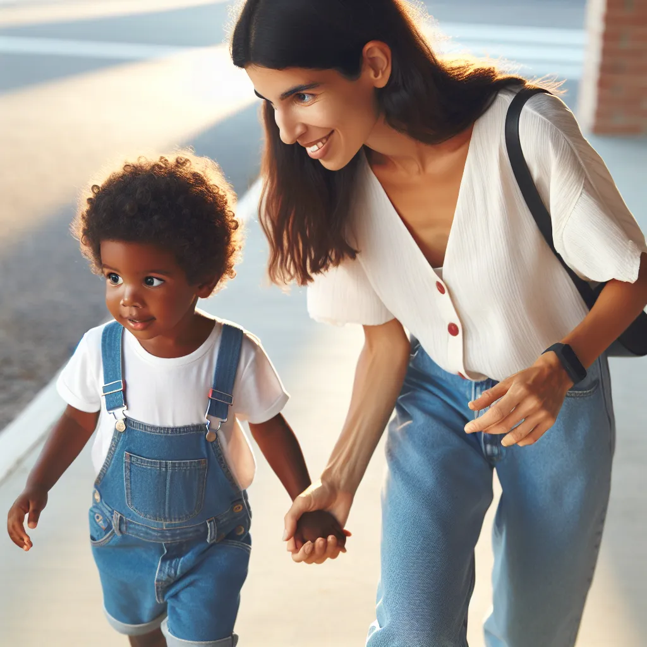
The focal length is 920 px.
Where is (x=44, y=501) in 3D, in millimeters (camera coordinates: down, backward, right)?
(298, -1536, -466)

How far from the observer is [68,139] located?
6.99 meters

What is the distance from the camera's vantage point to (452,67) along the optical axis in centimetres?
153

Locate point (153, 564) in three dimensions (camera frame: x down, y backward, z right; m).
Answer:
(0.41, -1.57, -0.29)

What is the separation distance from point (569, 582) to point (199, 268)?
86cm

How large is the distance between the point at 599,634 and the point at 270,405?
1.14 m

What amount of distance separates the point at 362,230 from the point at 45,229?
3.93 meters

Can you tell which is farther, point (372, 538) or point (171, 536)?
point (372, 538)

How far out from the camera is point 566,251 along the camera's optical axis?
58.0 inches

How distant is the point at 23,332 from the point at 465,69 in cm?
290

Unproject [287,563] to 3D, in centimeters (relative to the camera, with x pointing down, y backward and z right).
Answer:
(64, -245, -10)

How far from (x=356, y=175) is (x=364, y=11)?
1.06ft

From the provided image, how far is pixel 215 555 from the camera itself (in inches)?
61.9

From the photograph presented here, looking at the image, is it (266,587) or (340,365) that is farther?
(340,365)

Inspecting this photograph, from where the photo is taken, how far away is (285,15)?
1.34 metres

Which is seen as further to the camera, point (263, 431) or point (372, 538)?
point (372, 538)

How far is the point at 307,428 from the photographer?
3.07m

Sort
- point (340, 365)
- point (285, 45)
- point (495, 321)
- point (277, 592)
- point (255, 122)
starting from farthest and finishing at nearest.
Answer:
point (255, 122), point (340, 365), point (277, 592), point (495, 321), point (285, 45)

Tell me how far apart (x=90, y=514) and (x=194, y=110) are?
6.83 metres

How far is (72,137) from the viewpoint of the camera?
23.1 ft

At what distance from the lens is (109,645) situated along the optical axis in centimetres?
214

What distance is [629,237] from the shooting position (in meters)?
1.43

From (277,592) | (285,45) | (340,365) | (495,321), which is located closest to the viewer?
(285,45)
